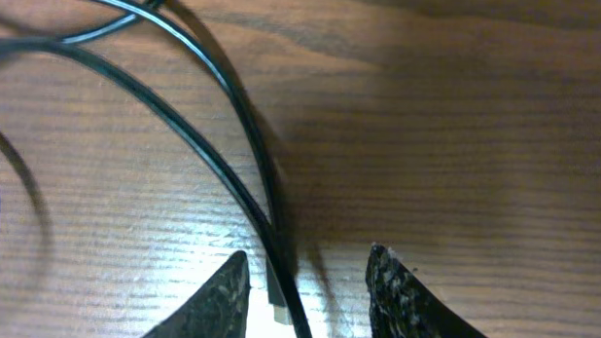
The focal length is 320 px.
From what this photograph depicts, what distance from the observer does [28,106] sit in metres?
0.12

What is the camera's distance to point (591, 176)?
4.39 inches

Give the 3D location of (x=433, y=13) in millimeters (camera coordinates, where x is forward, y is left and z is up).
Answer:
(111, -47, 56)

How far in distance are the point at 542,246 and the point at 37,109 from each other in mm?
194

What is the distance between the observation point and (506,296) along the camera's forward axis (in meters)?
0.12

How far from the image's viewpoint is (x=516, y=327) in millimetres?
115

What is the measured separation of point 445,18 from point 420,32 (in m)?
0.01

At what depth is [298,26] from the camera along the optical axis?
0.11 meters

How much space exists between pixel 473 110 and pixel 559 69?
33 mm

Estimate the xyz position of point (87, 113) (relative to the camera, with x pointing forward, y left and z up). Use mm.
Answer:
(118, 80, 21)

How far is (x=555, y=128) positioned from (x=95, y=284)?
18.0cm

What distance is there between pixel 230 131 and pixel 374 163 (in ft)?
0.18

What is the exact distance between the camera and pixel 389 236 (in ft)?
0.38

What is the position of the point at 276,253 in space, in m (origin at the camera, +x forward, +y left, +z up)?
(0.118, 0.009, -0.031)

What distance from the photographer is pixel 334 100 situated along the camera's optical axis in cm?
11.4

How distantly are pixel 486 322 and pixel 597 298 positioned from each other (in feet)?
0.13

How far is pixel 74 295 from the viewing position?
12.2cm

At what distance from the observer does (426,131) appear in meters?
0.11
